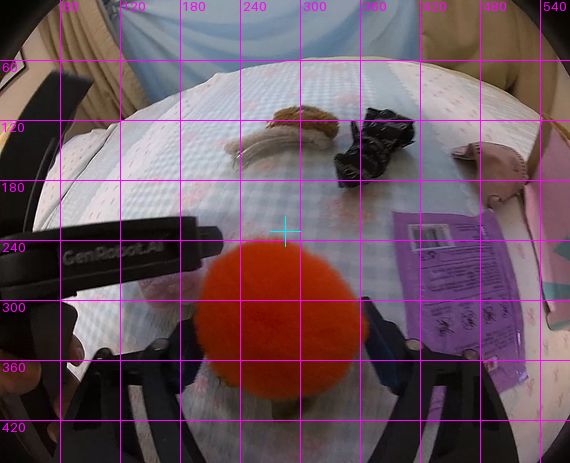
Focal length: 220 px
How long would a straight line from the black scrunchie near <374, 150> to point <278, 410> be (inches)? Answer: 7.9
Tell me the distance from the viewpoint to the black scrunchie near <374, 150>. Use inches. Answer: 6.3
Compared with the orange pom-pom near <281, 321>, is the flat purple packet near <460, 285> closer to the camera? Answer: no
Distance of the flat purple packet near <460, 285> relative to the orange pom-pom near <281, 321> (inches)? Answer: 5.1
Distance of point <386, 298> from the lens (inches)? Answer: 4.9
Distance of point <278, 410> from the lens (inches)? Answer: 4.0
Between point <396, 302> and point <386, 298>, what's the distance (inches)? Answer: 0.3
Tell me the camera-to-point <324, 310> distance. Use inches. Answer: 3.0
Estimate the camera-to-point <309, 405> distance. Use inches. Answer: 3.9
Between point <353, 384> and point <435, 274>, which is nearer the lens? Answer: point <353, 384>
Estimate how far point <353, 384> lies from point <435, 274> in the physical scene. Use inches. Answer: 3.6
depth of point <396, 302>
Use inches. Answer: 4.8
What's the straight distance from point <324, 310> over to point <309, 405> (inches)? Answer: 2.8
